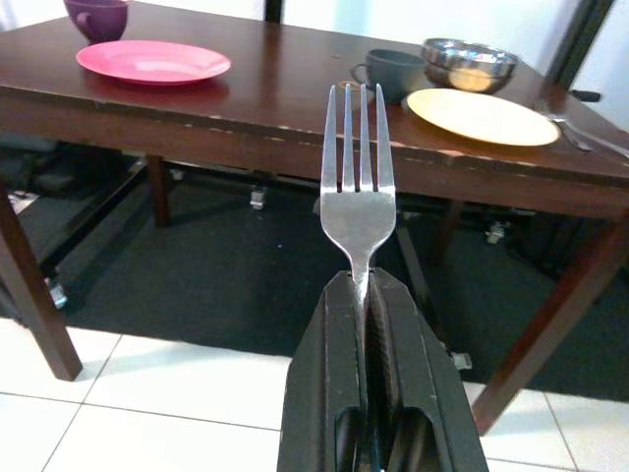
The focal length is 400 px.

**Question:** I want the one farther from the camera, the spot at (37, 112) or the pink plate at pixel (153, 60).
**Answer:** the pink plate at pixel (153, 60)

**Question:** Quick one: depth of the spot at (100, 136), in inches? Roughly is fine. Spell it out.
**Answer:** nineteen inches

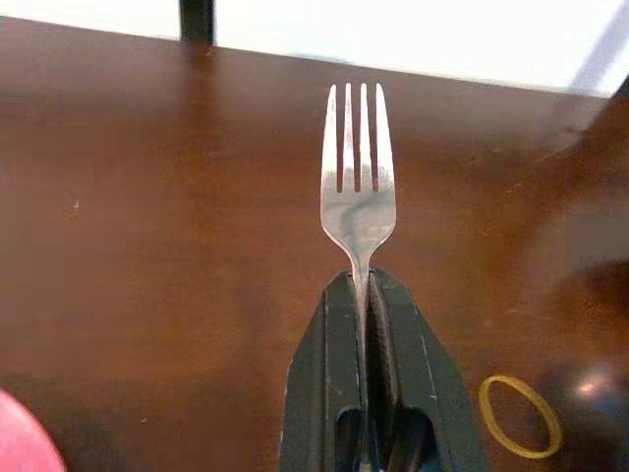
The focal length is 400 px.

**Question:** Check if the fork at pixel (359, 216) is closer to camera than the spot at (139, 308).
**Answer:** yes

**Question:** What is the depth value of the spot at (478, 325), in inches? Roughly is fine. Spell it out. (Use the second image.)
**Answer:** ten inches

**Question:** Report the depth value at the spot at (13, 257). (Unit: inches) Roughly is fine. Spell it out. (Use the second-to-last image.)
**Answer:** twenty-six inches

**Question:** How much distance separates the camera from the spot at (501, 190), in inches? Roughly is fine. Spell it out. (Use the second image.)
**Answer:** fourteen inches

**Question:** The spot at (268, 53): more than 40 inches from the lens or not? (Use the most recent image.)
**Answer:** no

